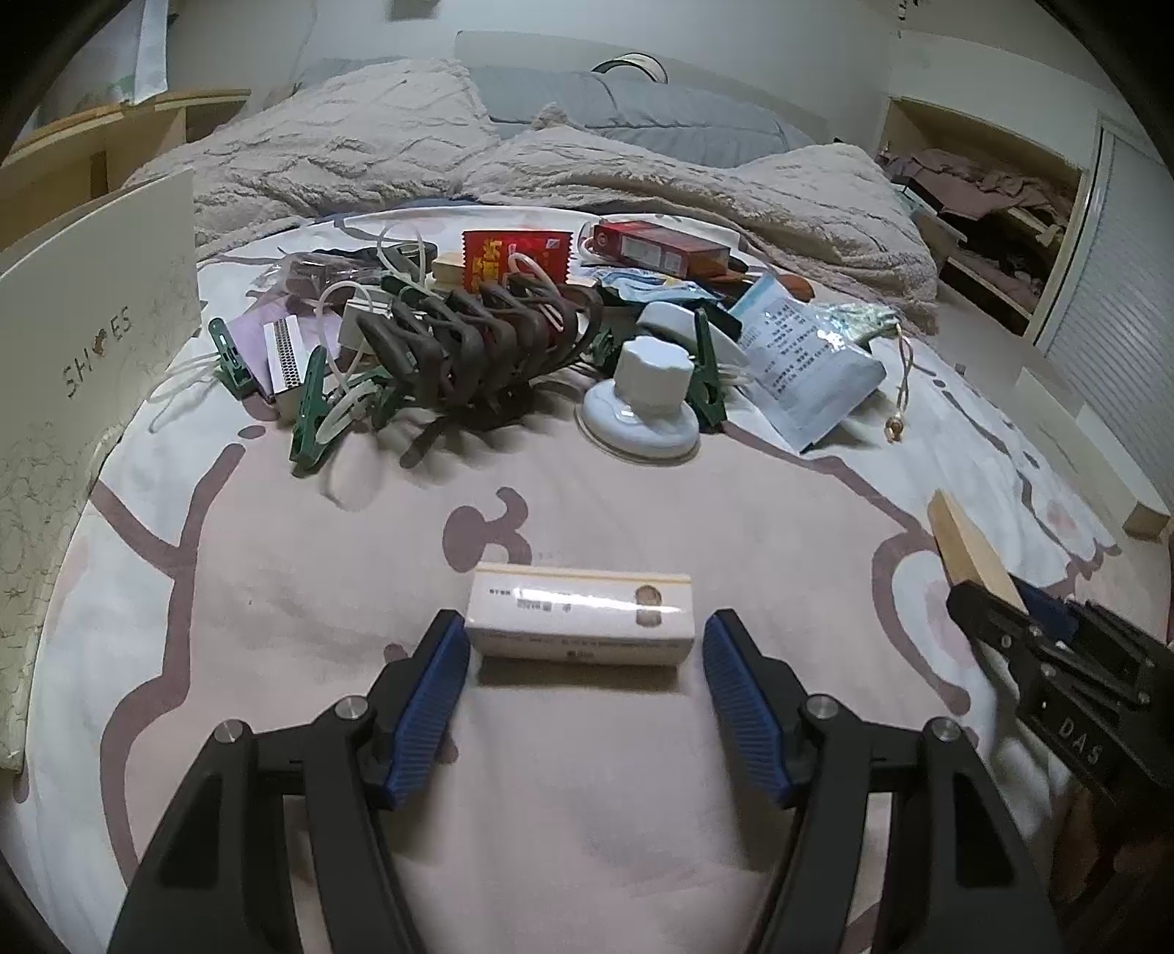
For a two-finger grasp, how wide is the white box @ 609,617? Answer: 0.02 metres
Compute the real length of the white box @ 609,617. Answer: 0.05 metres
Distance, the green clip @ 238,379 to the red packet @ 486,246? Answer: 0.15 metres
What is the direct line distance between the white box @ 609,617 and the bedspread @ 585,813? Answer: 0.05 metres
